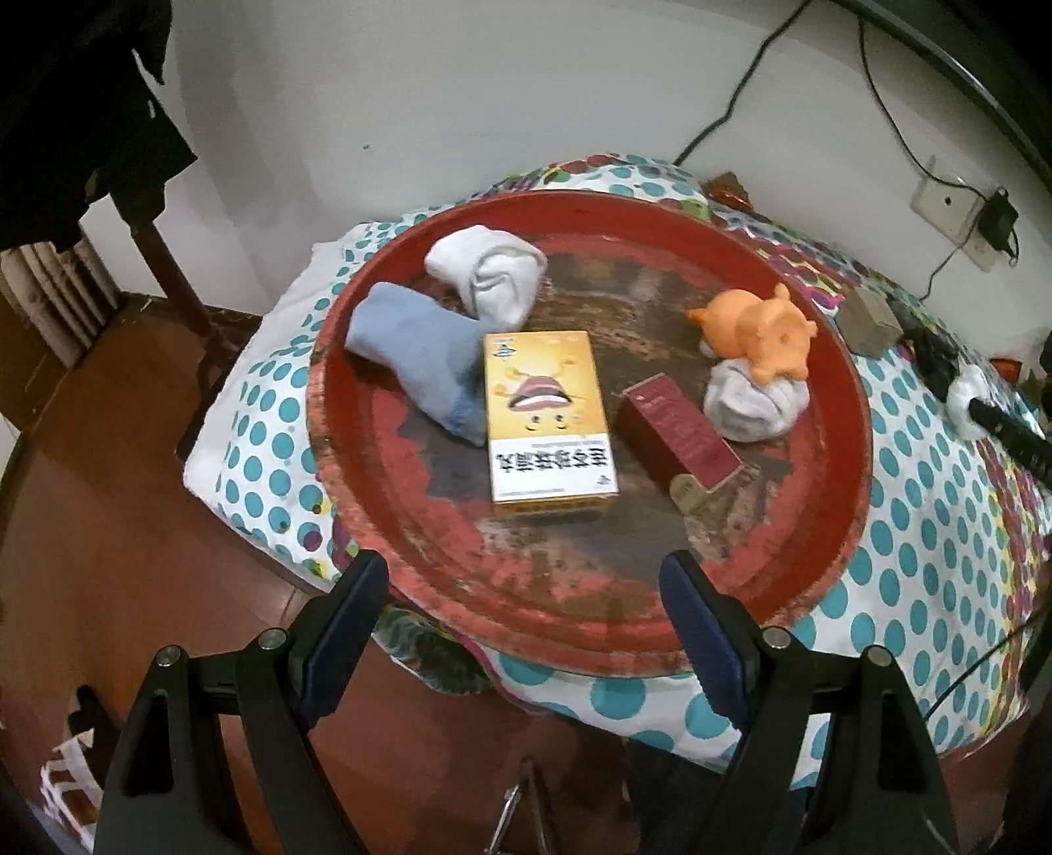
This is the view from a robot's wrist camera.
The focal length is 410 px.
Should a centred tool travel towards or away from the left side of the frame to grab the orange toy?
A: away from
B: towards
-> A
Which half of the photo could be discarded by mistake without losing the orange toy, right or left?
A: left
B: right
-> A
